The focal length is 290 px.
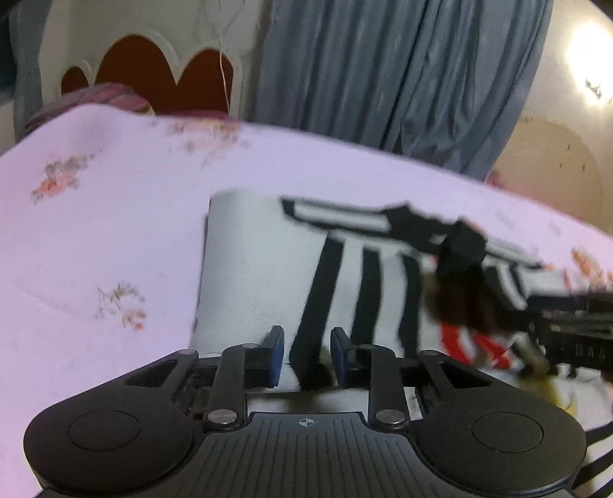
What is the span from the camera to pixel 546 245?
0.42 m

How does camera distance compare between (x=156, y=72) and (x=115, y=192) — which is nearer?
(x=115, y=192)

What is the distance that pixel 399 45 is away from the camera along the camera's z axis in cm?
110.7

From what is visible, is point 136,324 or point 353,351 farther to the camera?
point 136,324

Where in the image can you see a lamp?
[588,58]

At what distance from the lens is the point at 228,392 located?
2.81 inches

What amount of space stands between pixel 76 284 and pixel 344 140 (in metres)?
1.54

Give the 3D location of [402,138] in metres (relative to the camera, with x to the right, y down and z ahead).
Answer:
(0.527, -0.690, 1.404)

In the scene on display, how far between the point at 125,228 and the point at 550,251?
67.1cm

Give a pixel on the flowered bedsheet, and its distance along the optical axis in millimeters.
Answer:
(115, 230), 233 millimeters

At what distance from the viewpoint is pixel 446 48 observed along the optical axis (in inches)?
41.50

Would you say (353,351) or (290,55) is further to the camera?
(290,55)

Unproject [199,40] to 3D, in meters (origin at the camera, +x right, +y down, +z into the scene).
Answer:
(-0.603, -1.258, 1.157)

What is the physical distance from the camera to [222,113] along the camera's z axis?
1.42 meters

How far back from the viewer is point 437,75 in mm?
1166

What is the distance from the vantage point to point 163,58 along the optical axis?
1.19m

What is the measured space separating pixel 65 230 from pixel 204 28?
1598mm

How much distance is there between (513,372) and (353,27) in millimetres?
1565

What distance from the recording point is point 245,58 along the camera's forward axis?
1247 millimetres
